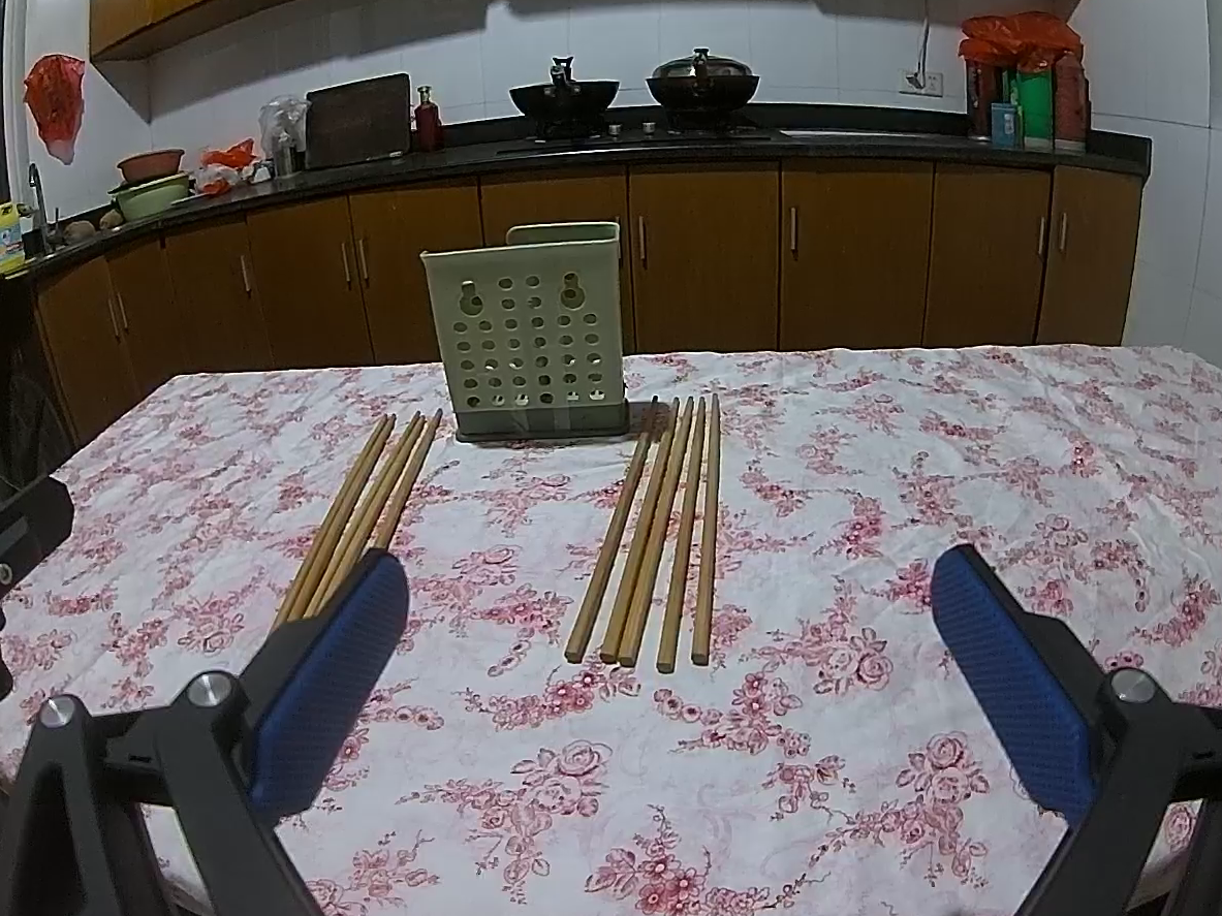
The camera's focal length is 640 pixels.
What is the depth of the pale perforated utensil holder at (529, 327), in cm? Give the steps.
True size ~ 13.0 cm
Edge pixels: (437, 337), (621, 327)
Size in pixels = sqrt((621 - 437)**2 + (337 - 327)**2) = 184 px
Distance from the camera = focal length * true size / size in pixels = 640 * 13.0 / 184 = 45.2 cm
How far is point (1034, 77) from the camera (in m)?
1.67
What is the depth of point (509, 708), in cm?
24.0
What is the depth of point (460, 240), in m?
1.57
